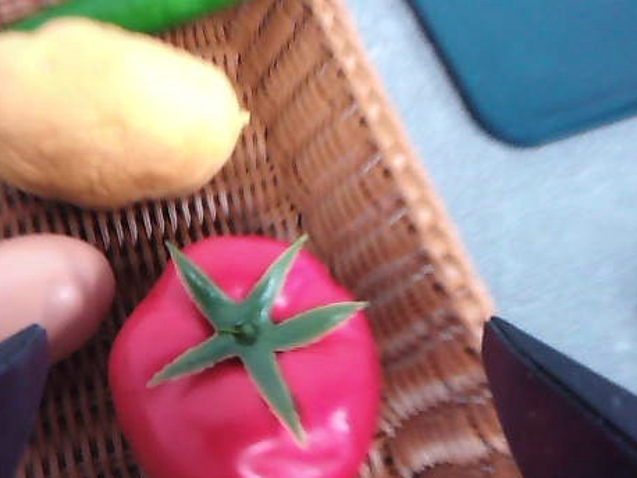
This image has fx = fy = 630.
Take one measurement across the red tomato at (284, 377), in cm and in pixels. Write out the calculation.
Actual size ≈ 7.6 cm
Edge pixels: (109, 377), (380, 377)
Apparent size = 380 - 109 = 271 px
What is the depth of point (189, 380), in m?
0.163
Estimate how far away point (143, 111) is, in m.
0.206
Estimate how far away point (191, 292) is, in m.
0.172
